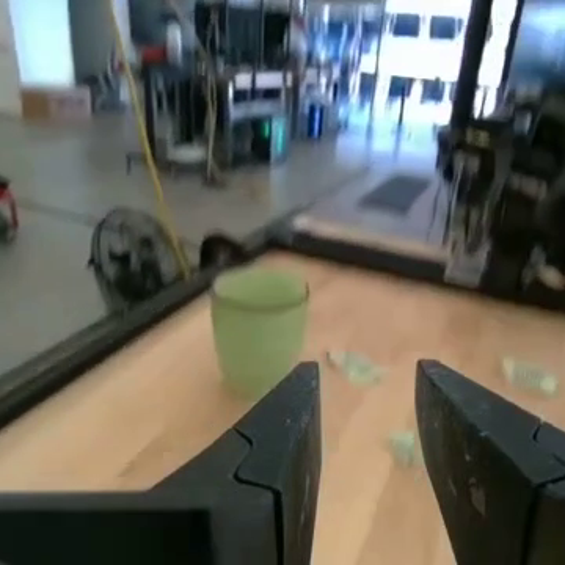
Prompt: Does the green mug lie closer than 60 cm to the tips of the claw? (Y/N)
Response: Y

